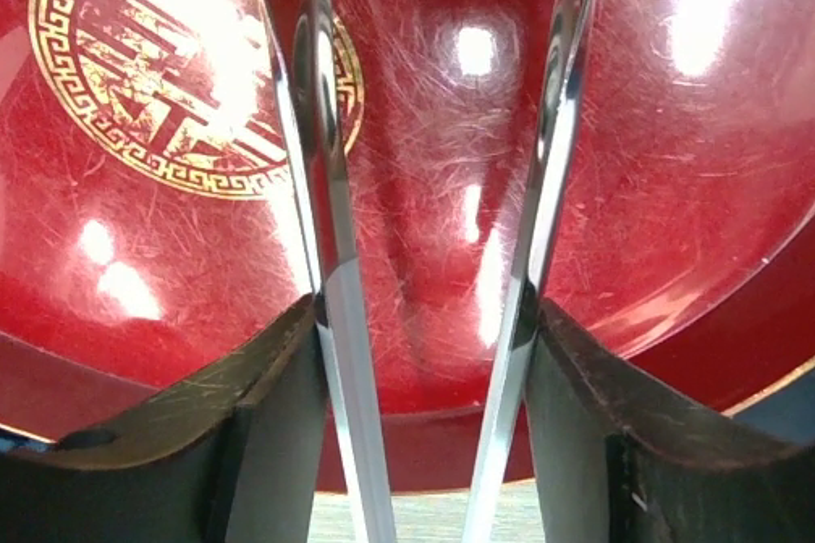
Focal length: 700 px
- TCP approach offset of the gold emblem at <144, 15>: 3.9 centimetres
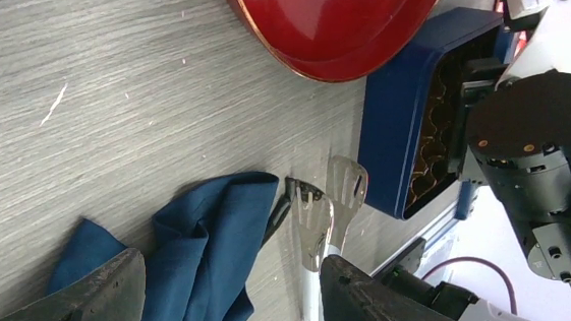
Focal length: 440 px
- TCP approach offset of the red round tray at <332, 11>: 24.9 centimetres
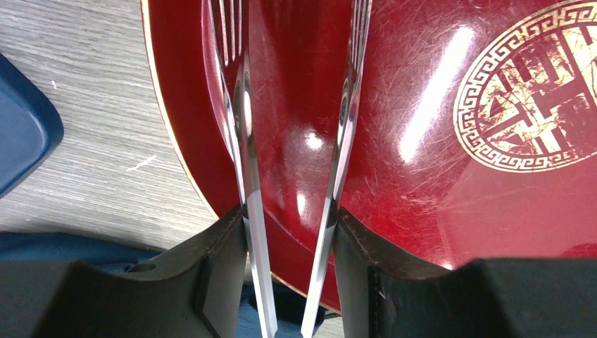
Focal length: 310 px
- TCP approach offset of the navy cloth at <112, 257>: 0.8 centimetres
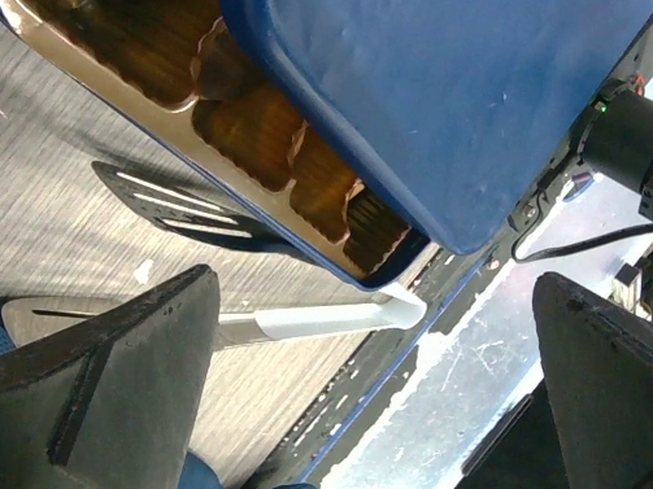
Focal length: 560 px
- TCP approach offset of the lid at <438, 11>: 4.8 centimetres
